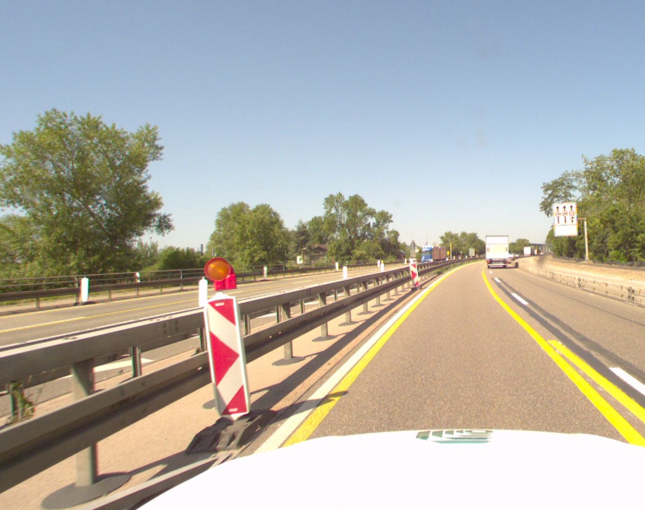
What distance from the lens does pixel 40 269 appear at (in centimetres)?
3233

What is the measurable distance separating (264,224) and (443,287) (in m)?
40.0

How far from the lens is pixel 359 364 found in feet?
22.0

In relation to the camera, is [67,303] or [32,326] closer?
[32,326]

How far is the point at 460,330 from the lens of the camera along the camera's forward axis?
29.3ft

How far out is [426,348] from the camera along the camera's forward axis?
7.40 m

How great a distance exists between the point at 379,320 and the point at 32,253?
29.9 meters

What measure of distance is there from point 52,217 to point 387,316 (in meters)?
29.2

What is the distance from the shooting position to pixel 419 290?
20.4 m

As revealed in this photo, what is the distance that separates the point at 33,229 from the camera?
36.1m

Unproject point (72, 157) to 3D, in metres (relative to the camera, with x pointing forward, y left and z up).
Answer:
(35.22, 14.88, 6.10)

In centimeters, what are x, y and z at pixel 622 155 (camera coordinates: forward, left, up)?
(5245, -3791, 1256)

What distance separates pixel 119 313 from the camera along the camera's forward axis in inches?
811

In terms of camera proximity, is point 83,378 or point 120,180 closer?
point 83,378

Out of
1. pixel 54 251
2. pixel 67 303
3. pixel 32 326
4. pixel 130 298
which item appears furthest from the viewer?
pixel 54 251

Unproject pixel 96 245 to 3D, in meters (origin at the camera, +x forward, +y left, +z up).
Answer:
(35.59, 13.66, 0.58)

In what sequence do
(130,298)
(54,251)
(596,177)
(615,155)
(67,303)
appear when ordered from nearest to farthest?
(67,303)
(130,298)
(54,251)
(615,155)
(596,177)

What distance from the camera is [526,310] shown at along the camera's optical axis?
11.5 meters

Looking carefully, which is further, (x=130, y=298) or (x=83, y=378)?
(x=130, y=298)

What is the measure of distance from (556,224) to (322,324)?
2136 inches

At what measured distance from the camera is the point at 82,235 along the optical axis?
115 feet

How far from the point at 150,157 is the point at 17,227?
349 inches

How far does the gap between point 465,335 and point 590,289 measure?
10.6 metres
